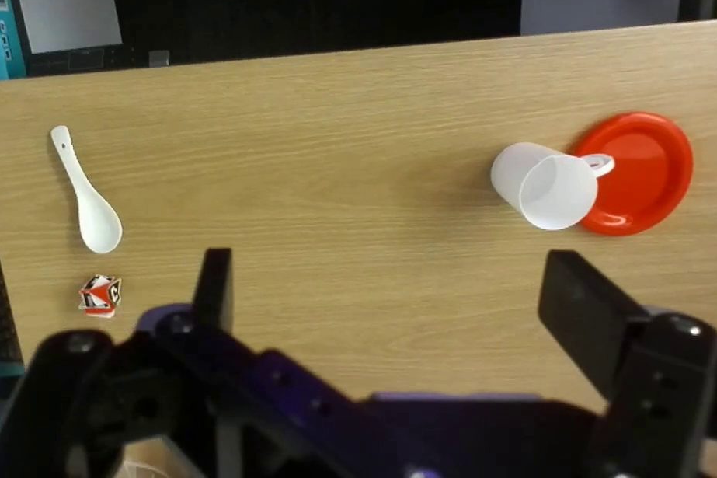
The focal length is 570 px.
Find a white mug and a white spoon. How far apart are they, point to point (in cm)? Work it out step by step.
White mug: pixel (554, 190), depth ~ 61.5 cm
White spoon: pixel (95, 211), depth ~ 62.0 cm
Gap across the image ~ 49.8 cm
Depth gap = 62.0 - 61.5 = 0.5 cm
Distance = sqrt(gap across the image**2 + depth gap**2) = sqrt(49.8**2 + 0.5**2) = 49.8 cm
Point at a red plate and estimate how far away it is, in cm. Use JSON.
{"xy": [649, 179], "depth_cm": 61.7}
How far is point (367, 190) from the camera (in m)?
0.63
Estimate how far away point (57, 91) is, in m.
0.59
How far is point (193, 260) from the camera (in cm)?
64.8
